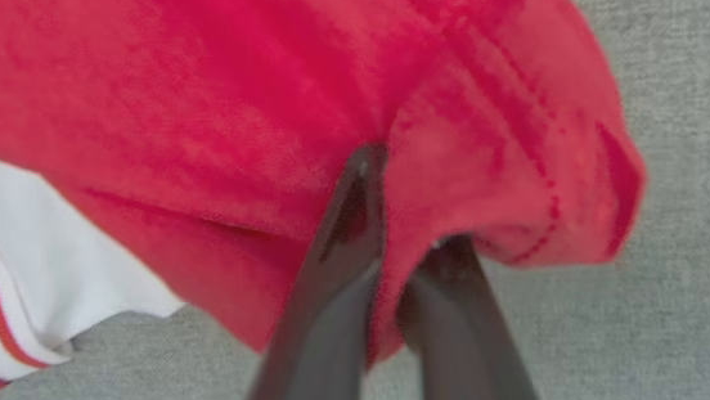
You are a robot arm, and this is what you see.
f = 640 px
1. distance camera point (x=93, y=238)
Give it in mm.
133mm
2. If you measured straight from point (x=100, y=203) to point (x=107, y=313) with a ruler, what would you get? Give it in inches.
1.3in
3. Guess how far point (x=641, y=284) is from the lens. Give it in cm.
13.0cm
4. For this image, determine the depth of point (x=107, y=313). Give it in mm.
146mm
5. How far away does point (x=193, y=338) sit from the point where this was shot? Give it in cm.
15.2cm
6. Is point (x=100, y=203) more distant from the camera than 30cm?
no
